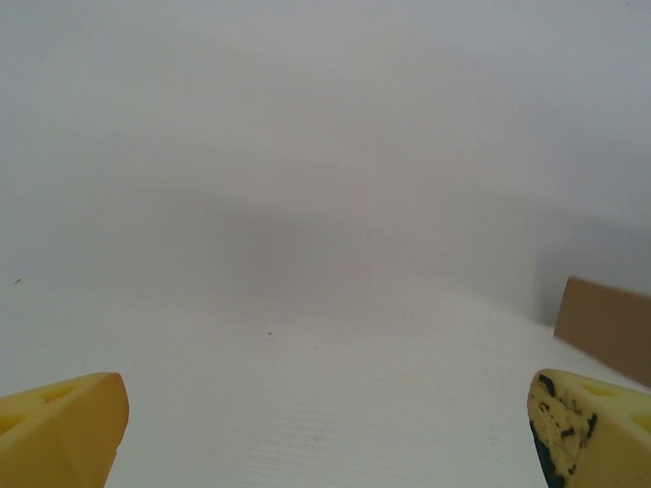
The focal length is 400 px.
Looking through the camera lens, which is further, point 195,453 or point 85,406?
point 195,453

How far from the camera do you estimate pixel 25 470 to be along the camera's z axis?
6.4cm

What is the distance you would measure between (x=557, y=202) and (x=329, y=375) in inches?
8.44

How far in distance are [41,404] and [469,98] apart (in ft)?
1.076

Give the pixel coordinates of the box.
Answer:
(606, 324)

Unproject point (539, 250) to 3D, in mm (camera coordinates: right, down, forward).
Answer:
(155, 5, 283)

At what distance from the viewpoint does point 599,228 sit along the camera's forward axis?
0.297m

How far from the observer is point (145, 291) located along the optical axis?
0.761 feet

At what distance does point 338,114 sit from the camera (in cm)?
29.0

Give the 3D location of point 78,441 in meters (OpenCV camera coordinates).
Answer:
(-0.048, 0.039, 0.078)

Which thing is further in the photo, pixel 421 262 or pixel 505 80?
pixel 505 80

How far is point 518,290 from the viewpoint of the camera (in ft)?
0.887

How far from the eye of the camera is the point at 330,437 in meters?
0.224

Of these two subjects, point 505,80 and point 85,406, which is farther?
point 505,80

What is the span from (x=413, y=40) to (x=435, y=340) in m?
0.238

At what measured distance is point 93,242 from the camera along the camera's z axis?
0.235 m

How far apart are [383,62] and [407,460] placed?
279 millimetres

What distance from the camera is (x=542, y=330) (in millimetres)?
265
